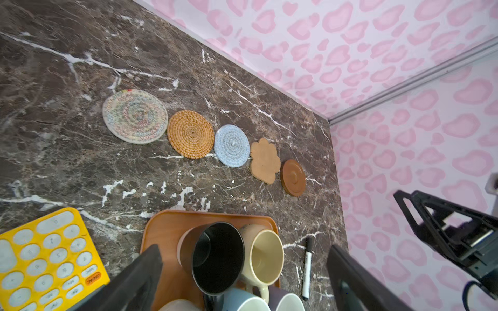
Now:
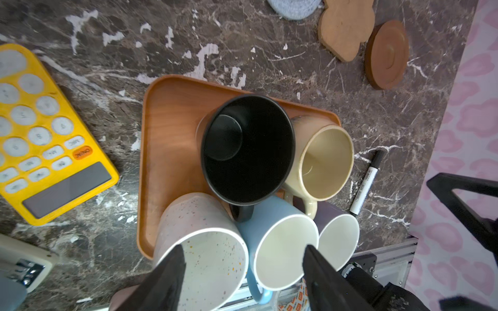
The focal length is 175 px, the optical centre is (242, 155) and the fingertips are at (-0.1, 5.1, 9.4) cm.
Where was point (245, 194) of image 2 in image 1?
[217, 286]
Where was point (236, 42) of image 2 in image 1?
[203, 183]
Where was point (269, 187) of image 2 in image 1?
[232, 279]
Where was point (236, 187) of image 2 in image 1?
[211, 283]
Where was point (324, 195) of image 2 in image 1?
[270, 280]
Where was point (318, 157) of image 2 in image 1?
[264, 251]
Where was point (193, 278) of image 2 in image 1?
out of view
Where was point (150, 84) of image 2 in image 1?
[150, 218]
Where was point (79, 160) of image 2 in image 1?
[89, 285]
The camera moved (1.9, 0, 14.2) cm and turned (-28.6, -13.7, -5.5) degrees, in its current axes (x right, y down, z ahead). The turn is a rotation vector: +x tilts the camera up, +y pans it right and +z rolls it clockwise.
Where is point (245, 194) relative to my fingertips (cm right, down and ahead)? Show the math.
In image 1: (217, 286)
Lens distortion: small, but non-square pixels can throw off triangulation
Estimated depth ≈ 16.5 cm
Right of the camera ≈ 0.3 cm
Down from the camera ≈ 3.4 cm
From the fingertips = (right, down, depth) - fingertips = (0.3, 3.4, 16.5) - (-0.1, 5.1, 9.4) = (0.4, -1.7, 7.1) cm
Between the fingers? no
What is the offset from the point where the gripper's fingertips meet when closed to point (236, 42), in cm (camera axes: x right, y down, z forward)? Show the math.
In image 1: (203, 183)
Lens distortion: small, but non-square pixels can throw off triangulation
Estimated depth ≈ 22.6 cm
Right of the camera ≈ -0.7 cm
Down from the camera ≈ -13.6 cm
From the fingertips = (right, down, depth) - fingertips = (-0.7, -13.6, 22.6) - (-0.1, 5.1, 9.4) = (-0.6, -18.7, 13.2) cm
Between the fingers? no
